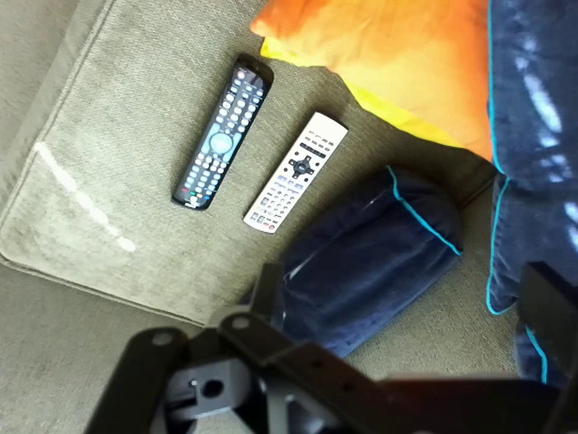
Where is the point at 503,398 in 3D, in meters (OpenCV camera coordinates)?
(0.044, 0.037, 0.087)

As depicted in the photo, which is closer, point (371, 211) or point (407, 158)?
point (371, 211)

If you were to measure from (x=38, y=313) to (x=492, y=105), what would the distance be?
2.038ft

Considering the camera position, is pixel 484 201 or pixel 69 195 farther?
pixel 484 201

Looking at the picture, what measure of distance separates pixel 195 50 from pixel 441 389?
492mm

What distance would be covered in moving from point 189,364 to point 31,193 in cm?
56.4

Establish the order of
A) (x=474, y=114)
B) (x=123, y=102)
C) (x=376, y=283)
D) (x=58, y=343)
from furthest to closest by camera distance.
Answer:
(x=58, y=343) → (x=376, y=283) → (x=123, y=102) → (x=474, y=114)

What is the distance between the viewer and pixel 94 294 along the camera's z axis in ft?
2.261

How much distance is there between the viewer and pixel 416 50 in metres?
0.354

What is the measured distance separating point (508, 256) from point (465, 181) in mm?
303

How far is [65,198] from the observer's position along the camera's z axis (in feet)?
1.938

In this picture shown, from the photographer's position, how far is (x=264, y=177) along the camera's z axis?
1.995ft

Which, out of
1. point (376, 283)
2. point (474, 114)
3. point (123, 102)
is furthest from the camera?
point (376, 283)

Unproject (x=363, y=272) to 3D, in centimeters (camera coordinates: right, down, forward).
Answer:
(9.8, 7.2, 57.0)

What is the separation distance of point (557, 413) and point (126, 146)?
559mm

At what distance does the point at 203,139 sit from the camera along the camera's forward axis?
547 mm

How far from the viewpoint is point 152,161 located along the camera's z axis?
574 mm

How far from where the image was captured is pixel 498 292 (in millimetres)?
412

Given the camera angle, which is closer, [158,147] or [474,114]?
[474,114]

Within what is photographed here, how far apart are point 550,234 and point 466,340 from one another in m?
0.257

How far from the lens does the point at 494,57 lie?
0.301 metres

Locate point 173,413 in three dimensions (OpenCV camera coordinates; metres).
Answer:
(-0.027, 0.046, 0.106)

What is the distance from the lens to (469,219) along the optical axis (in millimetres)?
633
